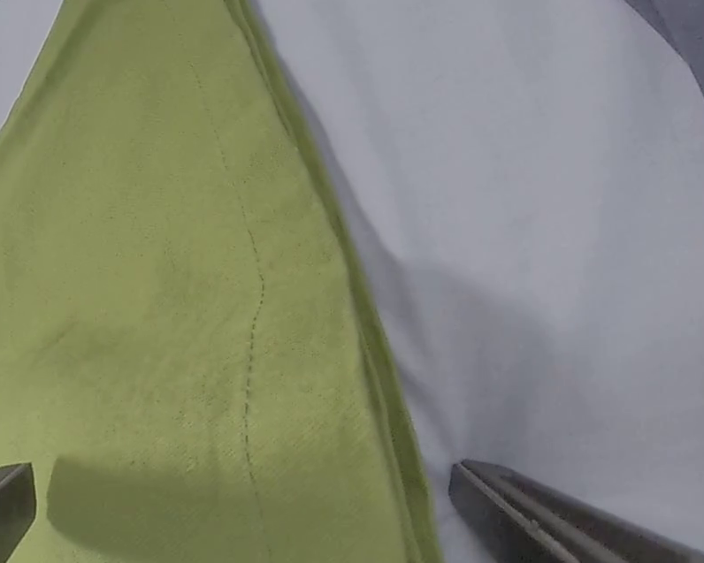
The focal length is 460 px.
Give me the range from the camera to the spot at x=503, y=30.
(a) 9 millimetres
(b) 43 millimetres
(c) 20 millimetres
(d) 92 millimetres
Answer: d
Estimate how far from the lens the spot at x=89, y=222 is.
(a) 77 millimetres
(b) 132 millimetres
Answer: b
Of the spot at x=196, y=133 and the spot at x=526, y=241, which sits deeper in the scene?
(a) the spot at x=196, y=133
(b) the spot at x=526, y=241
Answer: a
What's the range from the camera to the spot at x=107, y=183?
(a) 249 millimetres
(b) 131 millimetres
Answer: b
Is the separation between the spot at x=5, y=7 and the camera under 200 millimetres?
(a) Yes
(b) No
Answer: b
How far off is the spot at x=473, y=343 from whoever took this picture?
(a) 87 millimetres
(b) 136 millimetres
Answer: a
